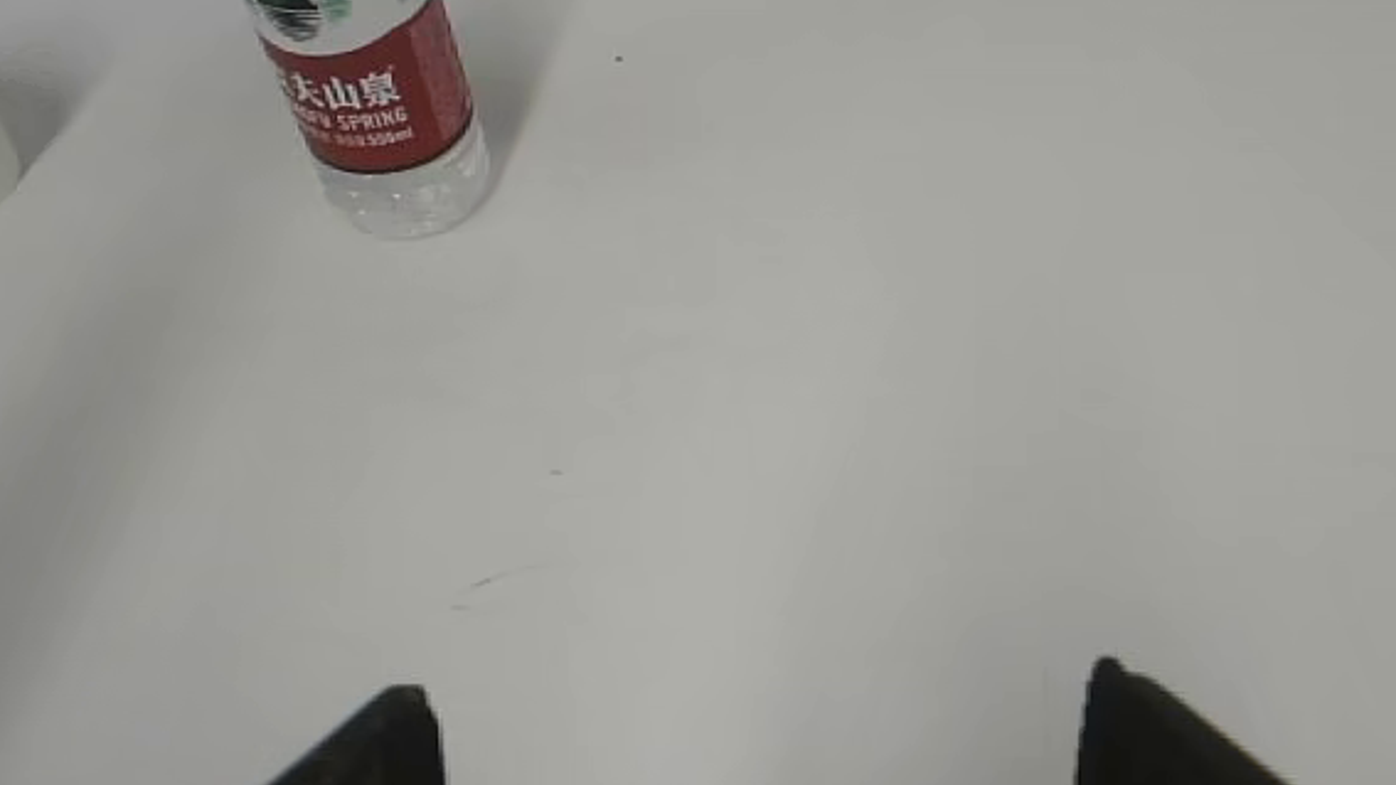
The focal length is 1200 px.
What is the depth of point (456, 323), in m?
0.437
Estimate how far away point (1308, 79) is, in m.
0.485
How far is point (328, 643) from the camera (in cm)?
36.5
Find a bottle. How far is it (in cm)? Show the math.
Location: (358, 43)
Edge pixels: (293, 112), (455, 46)
Span in the image = sqrt((455 - 293)^2 + (112 - 46)^2) = 175 px
Physical span: about 5.7 cm
Depth = focal length * physical span / span in the image = 1200 * 5.7 / 175 = 39.1 cm
